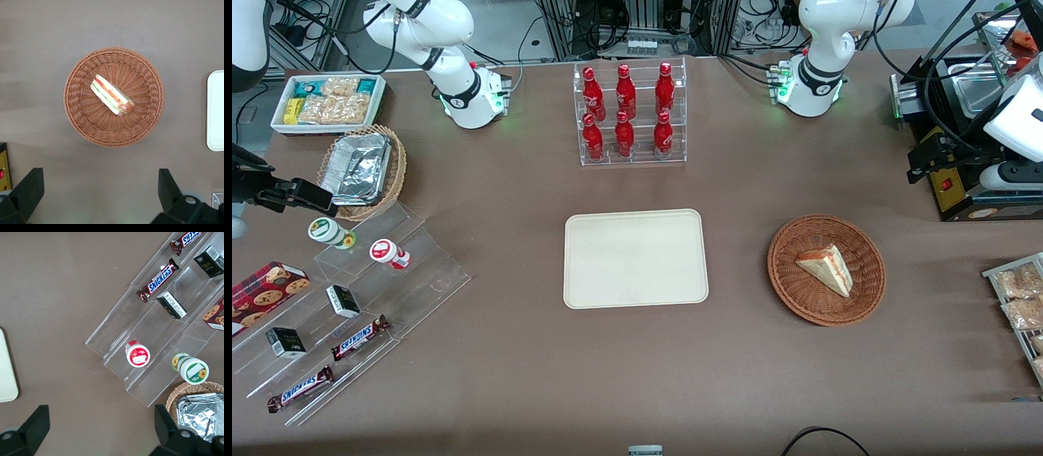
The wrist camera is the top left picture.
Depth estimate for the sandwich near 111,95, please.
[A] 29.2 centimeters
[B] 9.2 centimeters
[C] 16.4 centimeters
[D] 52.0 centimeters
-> [D] 52.0 centimeters
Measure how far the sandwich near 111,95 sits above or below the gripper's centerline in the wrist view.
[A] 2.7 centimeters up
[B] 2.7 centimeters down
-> [A] 2.7 centimeters up
